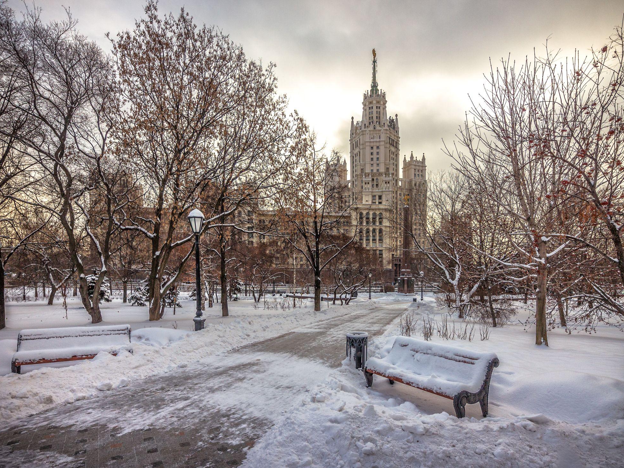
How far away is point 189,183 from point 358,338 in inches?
403

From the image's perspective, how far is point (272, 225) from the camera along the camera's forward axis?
57.6 ft

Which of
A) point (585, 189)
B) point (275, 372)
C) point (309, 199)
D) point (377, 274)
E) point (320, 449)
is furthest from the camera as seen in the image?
point (377, 274)

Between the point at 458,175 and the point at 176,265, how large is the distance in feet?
70.6

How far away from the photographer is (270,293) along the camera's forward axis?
42496 mm

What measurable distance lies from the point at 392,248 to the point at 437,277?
7.00m

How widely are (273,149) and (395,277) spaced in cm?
4125

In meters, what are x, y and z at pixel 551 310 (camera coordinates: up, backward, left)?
(-2.64, -11.16, -8.28)

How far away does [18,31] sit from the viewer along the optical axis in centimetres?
1221

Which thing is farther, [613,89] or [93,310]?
[93,310]

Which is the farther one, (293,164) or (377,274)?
(377,274)

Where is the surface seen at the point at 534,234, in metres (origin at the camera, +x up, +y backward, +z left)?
(-0.02, -6.96, -4.80)

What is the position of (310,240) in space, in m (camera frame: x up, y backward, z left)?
(-0.47, -24.22, 0.10)

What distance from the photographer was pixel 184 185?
13702mm

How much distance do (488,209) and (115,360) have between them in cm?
1072

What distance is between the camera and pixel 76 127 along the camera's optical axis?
13555 millimetres

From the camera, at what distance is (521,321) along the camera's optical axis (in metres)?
16.0

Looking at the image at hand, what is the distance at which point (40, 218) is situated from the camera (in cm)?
1833

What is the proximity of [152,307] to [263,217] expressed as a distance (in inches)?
266

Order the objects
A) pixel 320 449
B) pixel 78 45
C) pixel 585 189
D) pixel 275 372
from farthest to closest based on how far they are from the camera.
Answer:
pixel 78 45 → pixel 275 372 → pixel 585 189 → pixel 320 449

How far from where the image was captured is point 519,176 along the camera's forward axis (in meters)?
8.47

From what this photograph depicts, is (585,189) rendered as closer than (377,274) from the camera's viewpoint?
Yes

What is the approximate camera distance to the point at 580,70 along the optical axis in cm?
656
